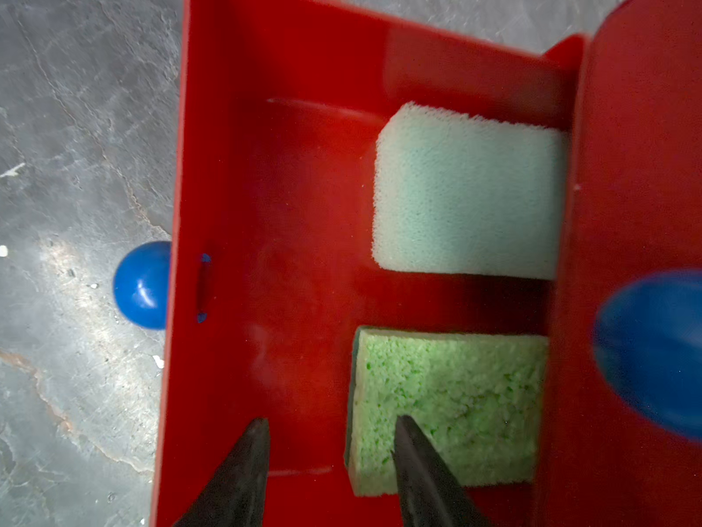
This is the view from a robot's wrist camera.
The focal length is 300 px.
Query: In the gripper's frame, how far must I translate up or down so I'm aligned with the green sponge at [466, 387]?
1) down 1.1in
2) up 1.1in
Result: 1) down 1.1in
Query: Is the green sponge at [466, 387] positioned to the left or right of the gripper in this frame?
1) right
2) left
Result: 1) right
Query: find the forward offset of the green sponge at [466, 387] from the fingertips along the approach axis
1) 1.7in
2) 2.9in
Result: 1) 1.7in
